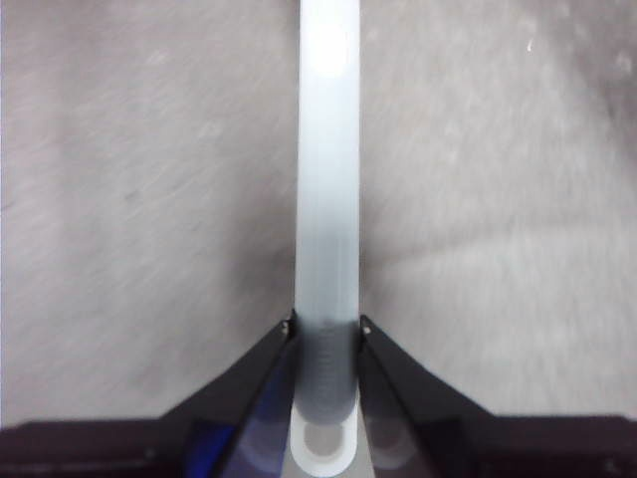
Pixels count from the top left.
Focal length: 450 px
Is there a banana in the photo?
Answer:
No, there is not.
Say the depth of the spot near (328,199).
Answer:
Relative to the camera, the spot near (328,199) sits at a depth of 118 millimeters.
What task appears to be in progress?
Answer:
Gripping a long, pale object.
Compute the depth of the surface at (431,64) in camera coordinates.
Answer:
Looking through the camera, the surface at (431,64) is about 348 millimeters away.
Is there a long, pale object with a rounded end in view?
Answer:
Yes, a long, pale object with a rounded end is in view.
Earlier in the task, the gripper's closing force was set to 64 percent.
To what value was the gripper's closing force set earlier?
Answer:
64 percent.
